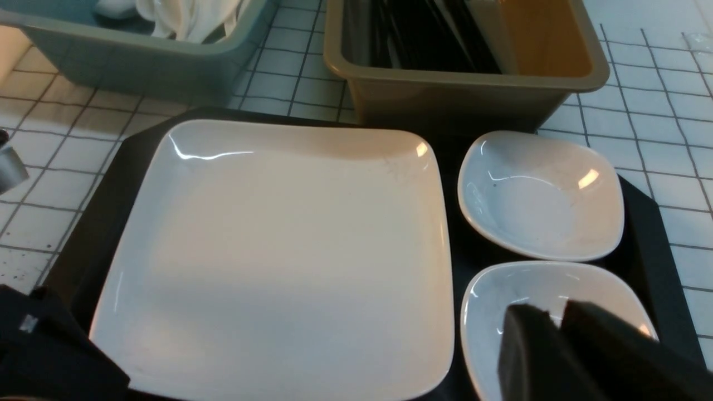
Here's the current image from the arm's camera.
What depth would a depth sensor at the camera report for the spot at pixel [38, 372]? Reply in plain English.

The spot at pixel [38, 372] sits about 22.8 cm away.

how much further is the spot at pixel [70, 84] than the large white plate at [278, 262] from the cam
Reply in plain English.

Roughly 11.8 cm.

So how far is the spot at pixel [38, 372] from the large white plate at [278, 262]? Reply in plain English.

About 17.8 cm apart.

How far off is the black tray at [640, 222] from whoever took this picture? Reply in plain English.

It's roughly 39.2 cm from the lens.

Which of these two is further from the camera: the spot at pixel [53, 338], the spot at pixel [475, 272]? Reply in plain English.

I think the spot at pixel [475, 272].

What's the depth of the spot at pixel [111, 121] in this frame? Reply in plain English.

It's about 47.2 cm away.

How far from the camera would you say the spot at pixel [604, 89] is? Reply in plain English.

About 53.7 cm.

